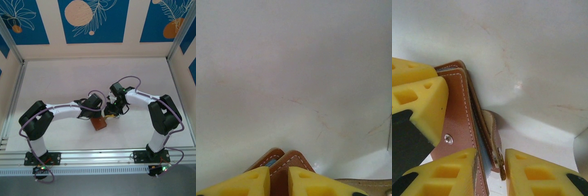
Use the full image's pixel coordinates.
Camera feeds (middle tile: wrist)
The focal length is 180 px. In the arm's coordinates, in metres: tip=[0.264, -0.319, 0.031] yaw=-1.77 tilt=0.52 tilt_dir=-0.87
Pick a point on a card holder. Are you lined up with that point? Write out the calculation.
Card holder: at (287, 164)
Spot straight below the gripper: (278, 174)
Error right in the image ≈ 0.005 m
Error up in the image ≈ 0.005 m
Image right, in the arm's axes = (cos(yaw), sin(yaw)) = (cos(-1.77), sin(-1.77)) = (-0.198, -0.980)
Image up, in the arm's axes = (-sin(yaw), cos(yaw)) = (0.980, -0.198)
Move = error right * image right + error up * image up = 0.005 * (-0.198, -0.980) + 0.005 * (0.980, -0.198) = (0.004, -0.006) m
Goal = tip + move = (0.264, -0.319) + (0.004, -0.006) = (0.268, -0.325) m
Distance to move = sqrt(0.004^2 + (-0.006)^2) = 0.007 m
Lined up (within 0.02 m)? 0.007 < 0.02, so yes
